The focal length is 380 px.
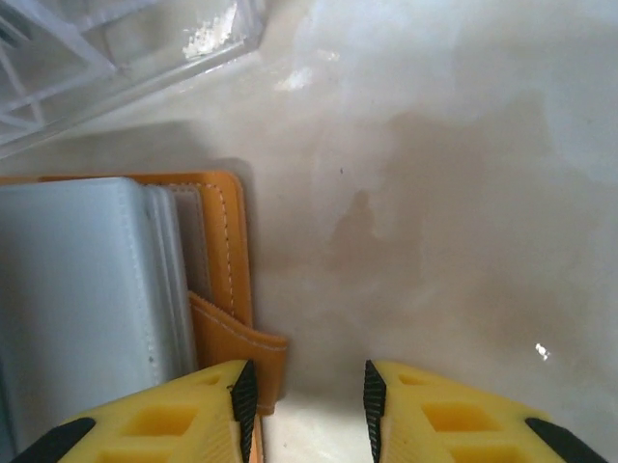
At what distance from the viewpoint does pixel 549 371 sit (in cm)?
8.2

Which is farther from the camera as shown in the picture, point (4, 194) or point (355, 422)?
point (355, 422)

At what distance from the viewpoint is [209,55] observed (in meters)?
0.086

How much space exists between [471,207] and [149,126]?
78 millimetres

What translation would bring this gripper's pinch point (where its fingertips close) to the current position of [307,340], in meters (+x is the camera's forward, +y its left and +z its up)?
(0.002, 0.001, 0.009)

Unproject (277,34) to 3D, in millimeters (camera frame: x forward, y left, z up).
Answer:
(81, 7, 43)

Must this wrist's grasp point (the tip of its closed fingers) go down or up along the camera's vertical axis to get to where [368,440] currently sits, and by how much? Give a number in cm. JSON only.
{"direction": "down", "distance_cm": 1.7}

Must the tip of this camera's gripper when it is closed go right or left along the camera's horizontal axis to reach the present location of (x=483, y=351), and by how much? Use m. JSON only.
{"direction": "right", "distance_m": 0.039}

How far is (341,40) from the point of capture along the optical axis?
0.078 m

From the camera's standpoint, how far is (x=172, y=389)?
0.075 m

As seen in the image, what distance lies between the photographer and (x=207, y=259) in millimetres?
93

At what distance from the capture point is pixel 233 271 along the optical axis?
92mm

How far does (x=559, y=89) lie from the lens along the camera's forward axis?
0.071m

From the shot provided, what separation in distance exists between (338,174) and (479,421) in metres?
0.056

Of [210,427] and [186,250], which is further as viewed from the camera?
[186,250]

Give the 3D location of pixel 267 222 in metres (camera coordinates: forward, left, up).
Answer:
(0.091, 0.010, 0.003)

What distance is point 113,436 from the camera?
60mm

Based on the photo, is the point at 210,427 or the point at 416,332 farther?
the point at 416,332

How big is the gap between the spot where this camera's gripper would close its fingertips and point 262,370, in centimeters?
1.3

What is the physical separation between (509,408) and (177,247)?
0.239 feet

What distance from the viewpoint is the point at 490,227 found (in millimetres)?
79

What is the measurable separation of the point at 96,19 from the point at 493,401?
0.396ft

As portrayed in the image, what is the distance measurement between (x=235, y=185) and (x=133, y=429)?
52 mm

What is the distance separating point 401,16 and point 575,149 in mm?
43

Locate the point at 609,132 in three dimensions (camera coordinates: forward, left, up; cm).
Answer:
(7.0, -5.6, 1.9)
